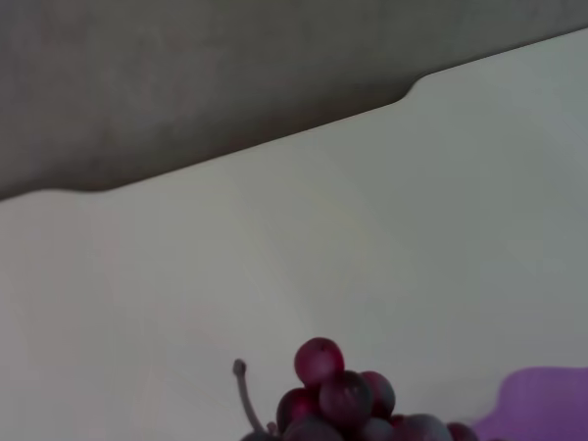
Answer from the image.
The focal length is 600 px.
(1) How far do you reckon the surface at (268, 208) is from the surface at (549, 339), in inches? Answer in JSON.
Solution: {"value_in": 9.5}
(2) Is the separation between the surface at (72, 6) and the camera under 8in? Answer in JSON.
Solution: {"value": false}
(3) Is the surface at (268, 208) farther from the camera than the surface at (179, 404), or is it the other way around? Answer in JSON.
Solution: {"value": "surface at (268, 208)"}
